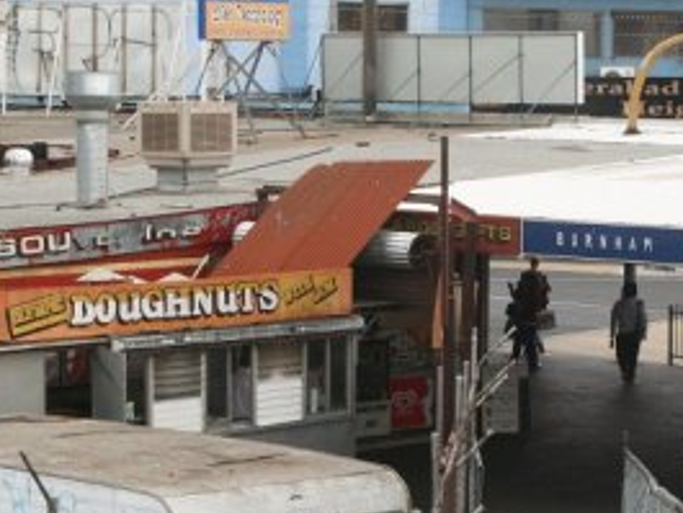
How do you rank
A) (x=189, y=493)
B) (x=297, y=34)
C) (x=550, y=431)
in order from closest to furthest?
1. (x=189, y=493)
2. (x=550, y=431)
3. (x=297, y=34)

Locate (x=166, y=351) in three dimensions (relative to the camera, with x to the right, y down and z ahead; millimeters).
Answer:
(-1623, 886, 21559)

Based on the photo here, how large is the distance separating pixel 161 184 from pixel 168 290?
22.7 ft

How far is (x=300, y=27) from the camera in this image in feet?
229

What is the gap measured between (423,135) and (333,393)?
1467 cm

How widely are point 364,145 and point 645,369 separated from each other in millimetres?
6253

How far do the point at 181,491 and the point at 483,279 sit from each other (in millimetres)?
15563

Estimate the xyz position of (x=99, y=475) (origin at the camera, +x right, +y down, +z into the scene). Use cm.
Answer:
(-155, 140, 1486)

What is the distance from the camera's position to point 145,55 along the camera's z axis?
43.6m

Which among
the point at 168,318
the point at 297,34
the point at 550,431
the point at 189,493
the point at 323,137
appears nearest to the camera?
the point at 189,493

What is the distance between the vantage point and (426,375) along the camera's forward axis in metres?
27.1

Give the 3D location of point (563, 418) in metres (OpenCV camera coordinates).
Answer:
(3.01, 2.21, 31.30)

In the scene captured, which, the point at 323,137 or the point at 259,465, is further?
the point at 323,137

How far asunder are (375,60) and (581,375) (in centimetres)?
784

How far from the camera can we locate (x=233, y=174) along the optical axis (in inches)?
1209

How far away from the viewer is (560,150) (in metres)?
33.4

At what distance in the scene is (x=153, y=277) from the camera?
23581 millimetres

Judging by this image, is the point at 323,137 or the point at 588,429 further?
the point at 323,137

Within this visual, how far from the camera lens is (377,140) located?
119 feet

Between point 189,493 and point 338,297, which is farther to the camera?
point 338,297

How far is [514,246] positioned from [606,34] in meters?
50.5

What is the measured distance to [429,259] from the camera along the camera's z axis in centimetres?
2535

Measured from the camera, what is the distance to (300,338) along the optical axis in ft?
75.4
